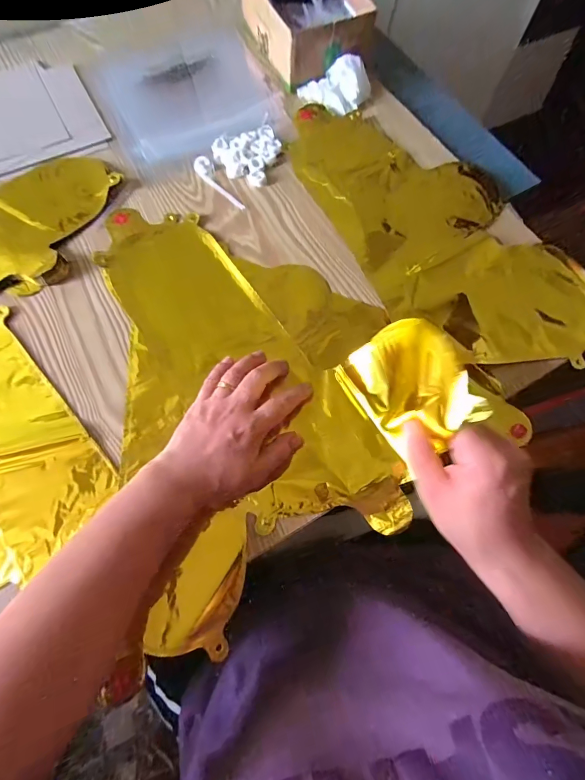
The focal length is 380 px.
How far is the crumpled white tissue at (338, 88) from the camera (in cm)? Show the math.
Opposite edges: (304, 104), (362, 60)
Physical size ~ 9.9 cm
Size in the image = sqrt((362 - 304)**2 + (104 - 60)**2) = 73 px
Distance from the camera = focal length * physical size / size in the image = 380 * 9.9 / 73 = 51.5 cm
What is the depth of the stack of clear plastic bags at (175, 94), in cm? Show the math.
Opposite edges: (109, 127), (265, 82)
Physical size ~ 22.5 cm
Size in the image = sqrt((265 - 109)**2 + (127 - 82)**2) = 162 px
Distance from the camera = focal length * physical size / size in the image = 380 * 22.5 / 162 = 52.8 cm
